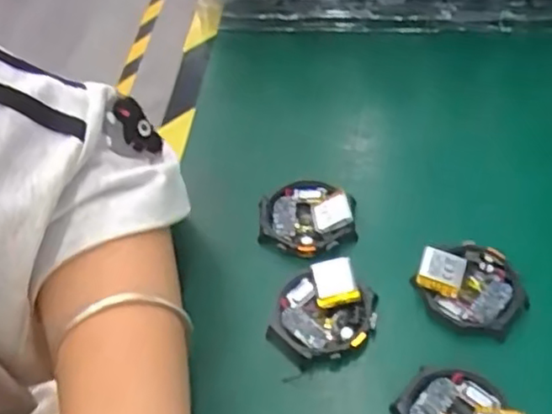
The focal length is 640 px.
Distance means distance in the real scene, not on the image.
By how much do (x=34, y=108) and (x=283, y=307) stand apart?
0.15 metres

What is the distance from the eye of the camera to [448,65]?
46.7 cm

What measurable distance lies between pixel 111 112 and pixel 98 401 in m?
0.14

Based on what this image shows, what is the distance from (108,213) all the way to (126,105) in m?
0.06

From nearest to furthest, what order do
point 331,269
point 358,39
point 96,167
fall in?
1. point 96,167
2. point 331,269
3. point 358,39

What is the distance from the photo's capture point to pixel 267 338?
0.32 metres

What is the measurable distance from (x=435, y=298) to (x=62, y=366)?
17.7 centimetres

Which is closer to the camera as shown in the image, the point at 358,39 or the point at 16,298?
the point at 16,298

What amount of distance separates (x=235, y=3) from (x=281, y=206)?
0.588ft

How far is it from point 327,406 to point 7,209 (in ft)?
0.54

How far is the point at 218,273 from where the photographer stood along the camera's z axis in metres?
0.35

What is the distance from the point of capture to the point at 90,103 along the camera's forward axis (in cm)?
29.7

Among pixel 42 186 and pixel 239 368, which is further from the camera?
pixel 239 368

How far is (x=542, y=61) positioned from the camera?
0.44 metres

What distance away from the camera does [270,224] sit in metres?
0.36

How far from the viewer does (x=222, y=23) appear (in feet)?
1.58

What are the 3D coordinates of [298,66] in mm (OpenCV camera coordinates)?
(17, -105, 485)

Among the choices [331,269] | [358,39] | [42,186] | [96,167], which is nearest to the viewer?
[42,186]

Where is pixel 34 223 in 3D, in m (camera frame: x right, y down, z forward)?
(-0.095, 0.007, 0.257)

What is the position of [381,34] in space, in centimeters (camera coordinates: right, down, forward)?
(7.8, -12.6, 46.9)

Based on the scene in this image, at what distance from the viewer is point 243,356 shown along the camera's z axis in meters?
0.32

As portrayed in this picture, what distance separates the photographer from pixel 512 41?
452 mm

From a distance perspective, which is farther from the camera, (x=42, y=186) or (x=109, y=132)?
(x=109, y=132)
